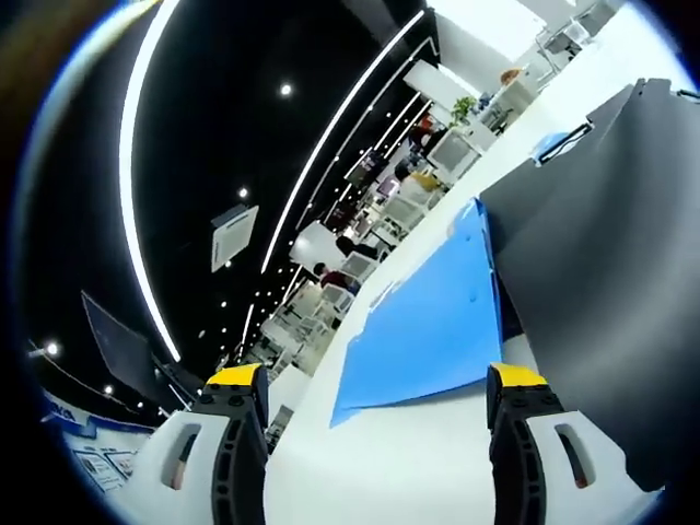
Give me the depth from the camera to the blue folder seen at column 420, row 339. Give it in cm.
Approximately 26.1cm.

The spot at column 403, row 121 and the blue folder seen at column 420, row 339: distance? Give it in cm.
Approximately 675.8cm.

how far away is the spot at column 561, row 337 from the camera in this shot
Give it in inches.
Approximately 4.1in.

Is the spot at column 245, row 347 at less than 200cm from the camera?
No.

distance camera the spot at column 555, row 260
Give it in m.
Approximately 0.140m.

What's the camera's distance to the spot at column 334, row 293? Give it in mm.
Approximately 3815mm.

